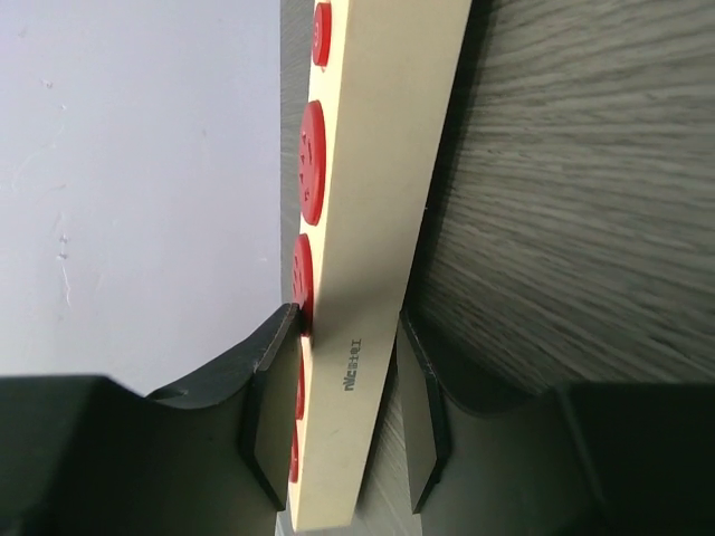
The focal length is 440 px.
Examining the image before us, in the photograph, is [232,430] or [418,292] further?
[418,292]

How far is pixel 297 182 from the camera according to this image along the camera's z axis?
0.912 ft

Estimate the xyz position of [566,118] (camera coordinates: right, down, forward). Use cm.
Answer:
(3.9, -2.8, 8.2)

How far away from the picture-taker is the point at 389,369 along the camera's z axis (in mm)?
169

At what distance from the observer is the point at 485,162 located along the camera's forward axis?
105mm

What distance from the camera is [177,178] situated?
358 millimetres

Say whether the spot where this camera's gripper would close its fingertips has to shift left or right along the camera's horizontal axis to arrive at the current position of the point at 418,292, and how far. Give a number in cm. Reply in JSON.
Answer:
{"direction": "right", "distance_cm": 2.2}

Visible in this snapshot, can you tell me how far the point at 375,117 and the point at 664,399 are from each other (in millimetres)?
89

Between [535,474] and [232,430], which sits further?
[232,430]

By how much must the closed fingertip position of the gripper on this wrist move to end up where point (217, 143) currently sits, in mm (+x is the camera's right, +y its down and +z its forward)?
(-114, -120, 210)

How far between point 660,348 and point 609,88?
0.144 ft

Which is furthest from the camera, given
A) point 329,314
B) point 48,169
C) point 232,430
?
point 48,169

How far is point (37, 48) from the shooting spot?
302 millimetres

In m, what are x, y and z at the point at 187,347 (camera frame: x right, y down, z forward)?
(-0.161, 0.075, 0.407)

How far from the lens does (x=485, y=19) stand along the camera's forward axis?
0.333 feet

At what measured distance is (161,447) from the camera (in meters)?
0.047

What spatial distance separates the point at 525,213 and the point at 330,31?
0.216 ft

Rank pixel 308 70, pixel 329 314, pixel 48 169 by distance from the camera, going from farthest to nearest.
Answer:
pixel 48 169, pixel 308 70, pixel 329 314

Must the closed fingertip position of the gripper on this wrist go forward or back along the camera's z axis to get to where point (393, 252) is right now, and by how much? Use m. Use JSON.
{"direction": "back", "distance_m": 0.022}

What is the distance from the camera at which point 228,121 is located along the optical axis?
35.7 cm

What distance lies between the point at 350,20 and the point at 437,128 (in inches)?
1.30

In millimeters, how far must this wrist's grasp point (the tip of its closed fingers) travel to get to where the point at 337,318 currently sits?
13

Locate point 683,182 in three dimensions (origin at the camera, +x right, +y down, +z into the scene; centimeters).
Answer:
(4.8, -1.2, 6.4)

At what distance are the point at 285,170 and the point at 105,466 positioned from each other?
0.286 meters

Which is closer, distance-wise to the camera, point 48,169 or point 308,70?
point 308,70

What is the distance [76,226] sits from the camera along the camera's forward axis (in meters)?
0.344

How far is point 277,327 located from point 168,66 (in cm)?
29.8
